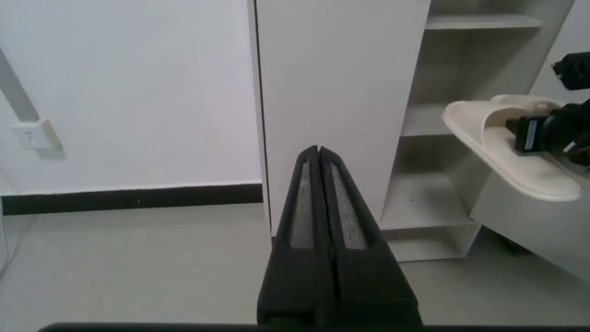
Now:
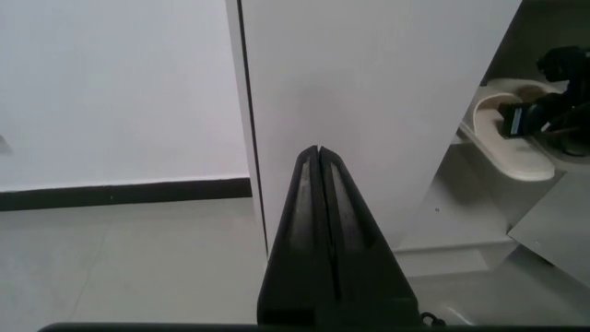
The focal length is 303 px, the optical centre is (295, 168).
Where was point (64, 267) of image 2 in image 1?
[98, 256]
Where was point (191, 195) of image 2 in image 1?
[206, 199]
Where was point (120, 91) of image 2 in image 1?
[159, 109]
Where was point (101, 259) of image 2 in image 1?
[130, 249]
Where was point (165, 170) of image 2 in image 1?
[187, 175]
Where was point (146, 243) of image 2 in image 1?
[167, 237]
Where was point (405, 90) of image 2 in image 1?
[363, 88]
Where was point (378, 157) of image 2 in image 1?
[351, 138]
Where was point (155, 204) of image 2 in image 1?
[175, 207]
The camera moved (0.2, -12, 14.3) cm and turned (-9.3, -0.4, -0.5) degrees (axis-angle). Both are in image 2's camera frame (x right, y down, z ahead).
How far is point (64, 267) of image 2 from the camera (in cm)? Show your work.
Match in image 1: (98, 256)
Lens distortion: small
With the camera's turn undone = (98, 256) rotated by (9.3, 0.4, 0.5) degrees = (107, 203)
Disparity in y = 203 - 267 = -64 px
Pixels from centre = 203 - 168 = 35 px
Depth = (focal length × move down - pixels from centre × move ahead) / disparity = (303 × (-12) - 35 × 14.3) / (-64) = (-3636 - 500.5) / (-64) = -4136.5 / (-64) = 64.6 cm
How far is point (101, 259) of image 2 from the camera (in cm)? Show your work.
Match in image 1: (130, 249)
Lens distortion: small
With the camera's turn undone = (130, 249) rotated by (9.3, 0.4, 0.5) degrees = (137, 196)
Disparity in y = 196 - 259 = -63 px
Pixels from centre = 196 - 168 = 28 px
Depth = (focal length × move down - pixels from centre × move ahead) / disparity = (303 × (-12) - 28 × 14.3) / (-63) = (-3636 - 400.4) / (-63) = -4036.4 / (-63) = 64.1 cm
